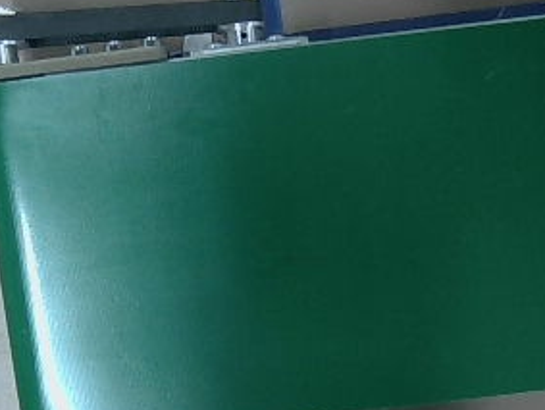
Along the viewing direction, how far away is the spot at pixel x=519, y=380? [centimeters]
36.6
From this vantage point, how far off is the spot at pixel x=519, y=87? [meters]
0.365
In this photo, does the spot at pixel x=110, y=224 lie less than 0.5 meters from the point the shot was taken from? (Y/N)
Y.
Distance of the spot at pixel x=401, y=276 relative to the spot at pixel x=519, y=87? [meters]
0.087
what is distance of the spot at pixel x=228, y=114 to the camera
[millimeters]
355
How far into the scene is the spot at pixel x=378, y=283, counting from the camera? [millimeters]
362
